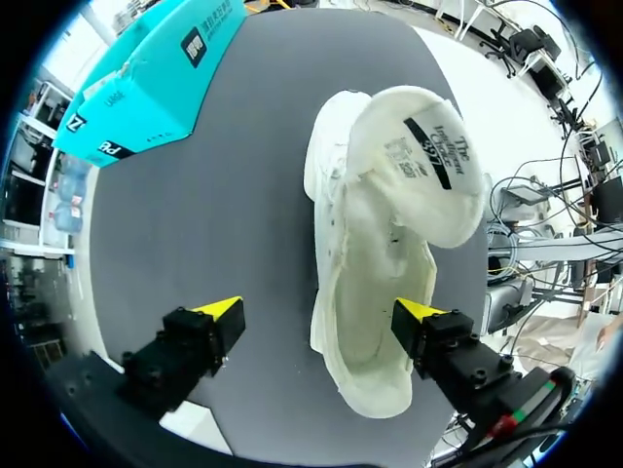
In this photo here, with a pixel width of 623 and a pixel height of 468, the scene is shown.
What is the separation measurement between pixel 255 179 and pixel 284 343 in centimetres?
18.7

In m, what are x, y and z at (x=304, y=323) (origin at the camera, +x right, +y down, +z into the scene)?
(-0.016, 0.103, 0.203)

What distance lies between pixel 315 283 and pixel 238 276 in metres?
0.08

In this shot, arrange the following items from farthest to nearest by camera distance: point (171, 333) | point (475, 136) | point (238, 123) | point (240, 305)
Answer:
1. point (475, 136)
2. point (238, 123)
3. point (240, 305)
4. point (171, 333)

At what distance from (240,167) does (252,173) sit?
0.02 m

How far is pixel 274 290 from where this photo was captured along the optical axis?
207 millimetres

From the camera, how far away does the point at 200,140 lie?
226mm

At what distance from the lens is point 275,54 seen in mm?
245

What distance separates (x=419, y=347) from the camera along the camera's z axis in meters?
0.07

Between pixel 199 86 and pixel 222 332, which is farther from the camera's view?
pixel 199 86

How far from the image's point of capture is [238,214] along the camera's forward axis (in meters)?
0.21

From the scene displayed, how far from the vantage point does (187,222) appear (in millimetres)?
214

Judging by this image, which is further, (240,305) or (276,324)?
(276,324)

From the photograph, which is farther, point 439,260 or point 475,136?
point 475,136

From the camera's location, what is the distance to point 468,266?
21.0 centimetres

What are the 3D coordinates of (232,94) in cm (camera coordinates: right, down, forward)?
(-12.7, -19.5, 23.5)

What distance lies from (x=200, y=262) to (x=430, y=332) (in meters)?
0.23

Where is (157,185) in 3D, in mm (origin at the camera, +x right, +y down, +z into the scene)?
(-229, -59, 220)

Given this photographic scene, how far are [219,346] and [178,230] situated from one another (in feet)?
0.64

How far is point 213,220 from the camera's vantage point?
0.21 metres

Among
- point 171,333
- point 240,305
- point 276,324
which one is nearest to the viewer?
point 171,333

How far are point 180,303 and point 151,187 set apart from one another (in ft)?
0.56

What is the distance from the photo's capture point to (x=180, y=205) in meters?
0.22
